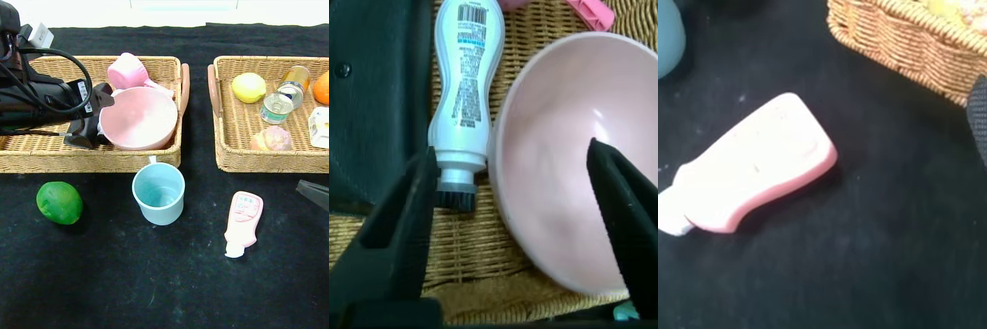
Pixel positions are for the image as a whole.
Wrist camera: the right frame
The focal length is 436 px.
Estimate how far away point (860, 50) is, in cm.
29.3
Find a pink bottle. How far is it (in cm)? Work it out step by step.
Pixel: (748, 165)
Opposite edges: (660, 228), (817, 123)
Size in pixels = sqrt((817 - 660)^2 + (228 - 123)^2) = 189 px
Real size ≈ 11.2 cm
Distance from the camera = focal length * real size / size in pixels = 436 * 11.2 / 189 = 25.8 cm
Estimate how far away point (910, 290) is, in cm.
22.2
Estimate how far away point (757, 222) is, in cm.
26.0
